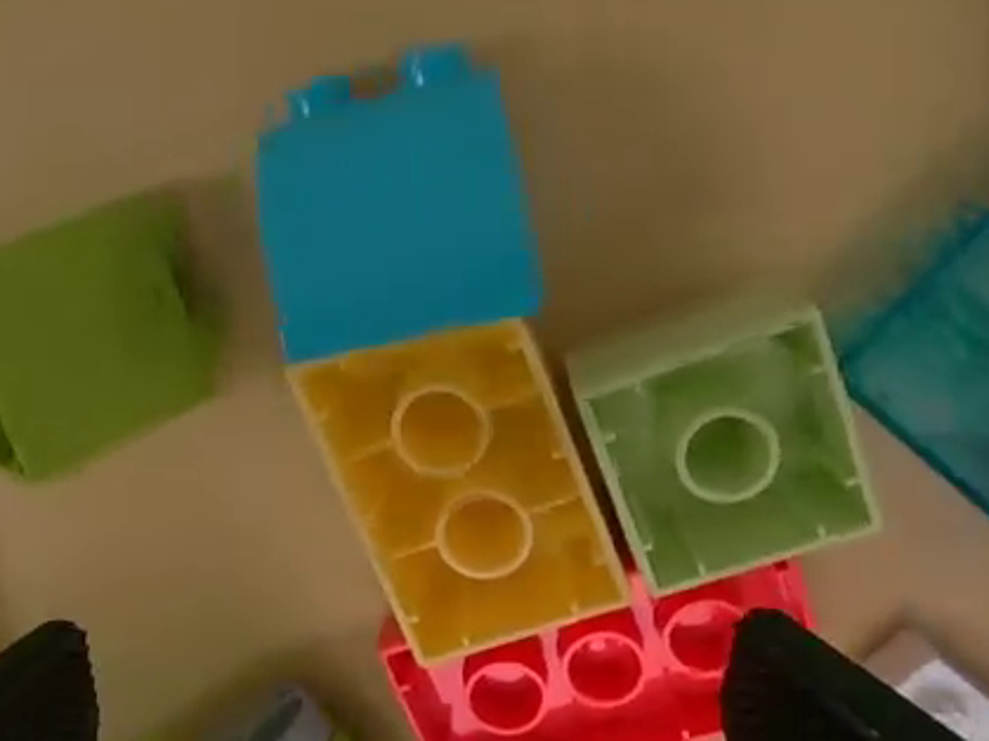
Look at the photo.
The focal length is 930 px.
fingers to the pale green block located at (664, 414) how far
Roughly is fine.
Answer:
Looks like 5 cm.
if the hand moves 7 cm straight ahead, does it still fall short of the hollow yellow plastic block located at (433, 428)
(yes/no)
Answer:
no
